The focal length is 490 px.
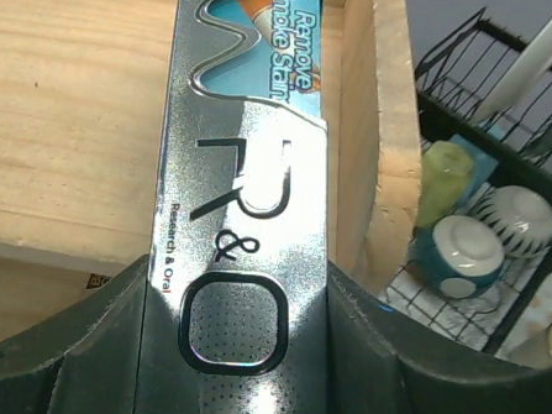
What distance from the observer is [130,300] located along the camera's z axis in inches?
4.45

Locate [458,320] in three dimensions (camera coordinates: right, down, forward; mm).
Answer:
(243, 152, 663)

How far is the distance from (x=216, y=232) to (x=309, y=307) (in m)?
0.030

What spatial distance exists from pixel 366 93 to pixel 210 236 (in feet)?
0.348

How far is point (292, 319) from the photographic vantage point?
0.118 metres

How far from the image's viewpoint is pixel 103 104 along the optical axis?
22.5cm

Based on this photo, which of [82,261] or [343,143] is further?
[343,143]

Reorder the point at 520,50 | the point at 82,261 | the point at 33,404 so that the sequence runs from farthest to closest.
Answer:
the point at 520,50, the point at 82,261, the point at 33,404

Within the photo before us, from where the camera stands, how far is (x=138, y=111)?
226mm

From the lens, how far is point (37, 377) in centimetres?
6.4

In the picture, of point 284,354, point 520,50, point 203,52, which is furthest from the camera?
point 520,50

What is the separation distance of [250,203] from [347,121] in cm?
11.2

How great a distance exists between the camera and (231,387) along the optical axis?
0.366 ft

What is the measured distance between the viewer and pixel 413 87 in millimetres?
185

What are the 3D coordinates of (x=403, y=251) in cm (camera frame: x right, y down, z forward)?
(4.1, 1.5, 16.2)

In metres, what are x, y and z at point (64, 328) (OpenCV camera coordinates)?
(-0.039, 0.022, 0.086)

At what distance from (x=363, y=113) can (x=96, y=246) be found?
11.8 centimetres

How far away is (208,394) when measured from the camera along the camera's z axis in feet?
0.363

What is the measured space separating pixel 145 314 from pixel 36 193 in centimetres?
10.5

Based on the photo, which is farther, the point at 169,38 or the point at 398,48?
the point at 169,38

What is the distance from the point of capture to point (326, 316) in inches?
4.88

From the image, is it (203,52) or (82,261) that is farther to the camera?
(82,261)

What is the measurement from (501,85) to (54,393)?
51.5 centimetres
